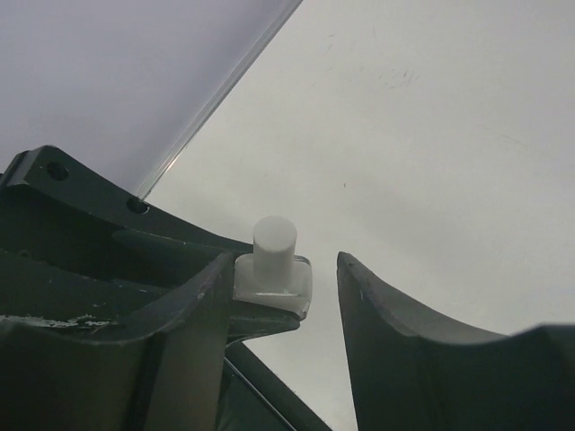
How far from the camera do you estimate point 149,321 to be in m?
0.080

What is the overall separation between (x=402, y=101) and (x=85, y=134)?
507 millimetres

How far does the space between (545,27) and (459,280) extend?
38.9cm

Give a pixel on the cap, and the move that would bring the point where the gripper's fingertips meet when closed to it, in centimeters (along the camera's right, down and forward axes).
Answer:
[274,241], offset (-0.4, -1.0, -2.5)

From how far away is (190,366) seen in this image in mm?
83

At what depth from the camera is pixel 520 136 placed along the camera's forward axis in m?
0.465

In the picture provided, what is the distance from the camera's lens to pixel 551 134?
0.454 metres

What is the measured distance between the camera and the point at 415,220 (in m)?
0.475

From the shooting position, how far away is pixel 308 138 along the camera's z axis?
1.855ft

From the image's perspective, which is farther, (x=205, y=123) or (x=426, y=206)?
(x=205, y=123)

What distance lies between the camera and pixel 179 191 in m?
0.616

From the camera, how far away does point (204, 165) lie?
616 mm

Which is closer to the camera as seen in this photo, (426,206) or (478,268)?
(478,268)

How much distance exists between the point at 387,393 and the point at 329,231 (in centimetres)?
43.6

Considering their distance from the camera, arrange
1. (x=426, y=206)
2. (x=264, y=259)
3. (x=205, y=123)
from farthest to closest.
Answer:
(x=205, y=123) > (x=426, y=206) > (x=264, y=259)

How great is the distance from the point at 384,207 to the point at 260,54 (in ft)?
1.267

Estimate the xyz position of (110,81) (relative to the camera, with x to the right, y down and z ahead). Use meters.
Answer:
(-0.281, -0.219, 0.549)

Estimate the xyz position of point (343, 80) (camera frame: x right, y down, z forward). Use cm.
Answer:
(9.1, -23.1, 57.8)
